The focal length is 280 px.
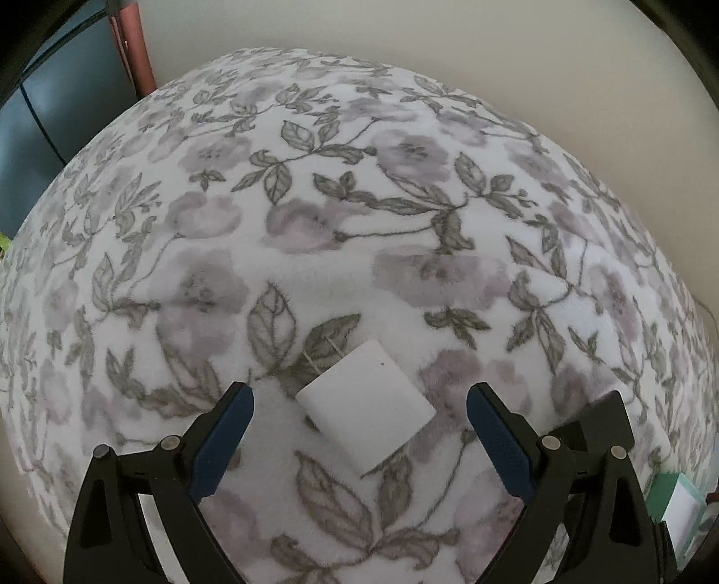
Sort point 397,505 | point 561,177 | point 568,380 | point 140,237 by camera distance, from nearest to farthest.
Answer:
point 397,505, point 568,380, point 140,237, point 561,177

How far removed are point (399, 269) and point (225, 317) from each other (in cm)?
9.2

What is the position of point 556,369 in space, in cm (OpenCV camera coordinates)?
(11.6, 3.6, 12.9)

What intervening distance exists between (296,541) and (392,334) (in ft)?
0.380

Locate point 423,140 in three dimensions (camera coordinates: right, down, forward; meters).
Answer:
(0.055, -0.141, 0.196)

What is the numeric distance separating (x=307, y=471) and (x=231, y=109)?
1.069ft

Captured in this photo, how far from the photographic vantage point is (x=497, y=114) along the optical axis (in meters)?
0.232

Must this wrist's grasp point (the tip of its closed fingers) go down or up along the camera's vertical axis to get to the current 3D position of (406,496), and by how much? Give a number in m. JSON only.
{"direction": "down", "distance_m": 0.053}

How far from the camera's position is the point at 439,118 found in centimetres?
21.4

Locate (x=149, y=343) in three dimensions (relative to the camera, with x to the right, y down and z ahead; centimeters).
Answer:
(-11.9, 2.0, 12.4)

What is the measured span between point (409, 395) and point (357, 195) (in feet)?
0.416

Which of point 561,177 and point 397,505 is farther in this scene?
point 561,177

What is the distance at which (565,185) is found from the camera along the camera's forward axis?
194 millimetres

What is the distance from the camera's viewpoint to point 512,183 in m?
0.184

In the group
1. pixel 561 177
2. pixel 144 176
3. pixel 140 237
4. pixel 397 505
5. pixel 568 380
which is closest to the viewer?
pixel 397 505

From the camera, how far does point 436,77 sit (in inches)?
10.33

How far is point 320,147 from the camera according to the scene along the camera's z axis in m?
0.186

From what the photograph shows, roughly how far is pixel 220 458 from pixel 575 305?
0.203 meters

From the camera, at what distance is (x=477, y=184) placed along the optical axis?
0.179 meters

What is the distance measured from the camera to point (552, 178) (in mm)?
194

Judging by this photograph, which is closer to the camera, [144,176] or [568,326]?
[568,326]

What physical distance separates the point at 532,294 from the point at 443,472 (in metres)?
0.110

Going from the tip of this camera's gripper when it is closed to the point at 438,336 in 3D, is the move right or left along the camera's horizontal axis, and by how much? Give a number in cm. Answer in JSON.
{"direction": "right", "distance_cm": 4.1}

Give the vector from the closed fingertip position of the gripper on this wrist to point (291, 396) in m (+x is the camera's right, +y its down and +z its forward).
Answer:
(-0.030, 0.006, -0.010)

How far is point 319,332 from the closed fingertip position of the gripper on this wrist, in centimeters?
3.0

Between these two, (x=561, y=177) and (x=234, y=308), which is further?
(x=561, y=177)

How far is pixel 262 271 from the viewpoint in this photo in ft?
0.437
